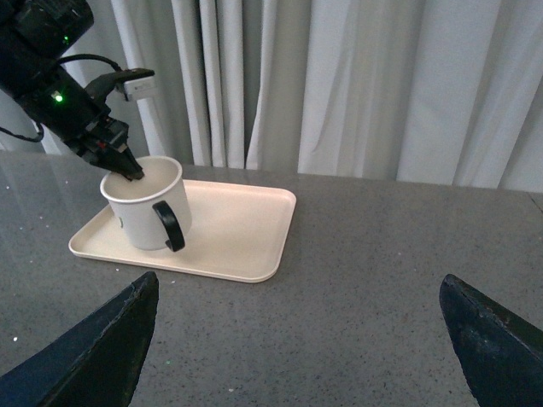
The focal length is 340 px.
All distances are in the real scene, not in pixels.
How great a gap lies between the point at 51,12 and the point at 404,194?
0.562 metres

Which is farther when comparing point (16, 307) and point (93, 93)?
point (16, 307)

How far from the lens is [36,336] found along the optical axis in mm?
369

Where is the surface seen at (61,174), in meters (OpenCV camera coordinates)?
(-0.437, -0.061, 0.704)

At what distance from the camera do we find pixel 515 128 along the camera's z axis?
0.536 meters

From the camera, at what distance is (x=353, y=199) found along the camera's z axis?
606 millimetres

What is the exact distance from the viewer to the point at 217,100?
2.064 feet

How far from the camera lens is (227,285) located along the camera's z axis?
0.427 metres

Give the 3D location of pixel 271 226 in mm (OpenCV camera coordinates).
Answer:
(1, 36, 533)

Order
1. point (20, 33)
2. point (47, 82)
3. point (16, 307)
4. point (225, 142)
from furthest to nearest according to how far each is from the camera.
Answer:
1. point (225, 142)
2. point (16, 307)
3. point (47, 82)
4. point (20, 33)

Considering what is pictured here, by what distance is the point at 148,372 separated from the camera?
329mm

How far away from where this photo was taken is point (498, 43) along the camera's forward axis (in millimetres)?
482

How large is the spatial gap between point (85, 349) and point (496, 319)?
9.0cm

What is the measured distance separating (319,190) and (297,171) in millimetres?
80

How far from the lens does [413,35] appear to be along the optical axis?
1.717 feet

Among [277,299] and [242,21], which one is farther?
[242,21]

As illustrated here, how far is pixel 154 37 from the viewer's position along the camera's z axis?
0.616m

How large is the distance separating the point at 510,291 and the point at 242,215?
383mm

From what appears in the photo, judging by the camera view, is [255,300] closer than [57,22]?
No

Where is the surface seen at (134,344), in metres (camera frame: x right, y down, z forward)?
(-0.034, 0.035, 0.083)

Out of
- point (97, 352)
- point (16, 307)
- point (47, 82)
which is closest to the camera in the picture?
point (97, 352)

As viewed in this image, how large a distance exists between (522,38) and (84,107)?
0.565m

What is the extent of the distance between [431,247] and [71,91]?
487 millimetres
